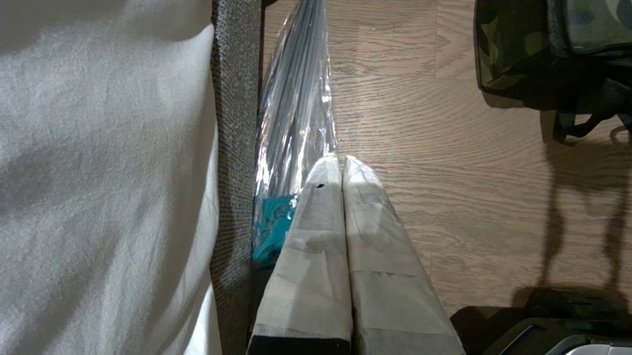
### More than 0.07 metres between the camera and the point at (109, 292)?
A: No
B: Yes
B

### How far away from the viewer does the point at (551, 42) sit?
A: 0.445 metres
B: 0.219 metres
A

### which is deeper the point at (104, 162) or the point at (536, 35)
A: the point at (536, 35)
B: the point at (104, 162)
A

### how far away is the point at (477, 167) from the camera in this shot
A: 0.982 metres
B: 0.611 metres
B

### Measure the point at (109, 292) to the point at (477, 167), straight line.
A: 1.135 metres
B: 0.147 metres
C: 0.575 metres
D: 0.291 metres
C

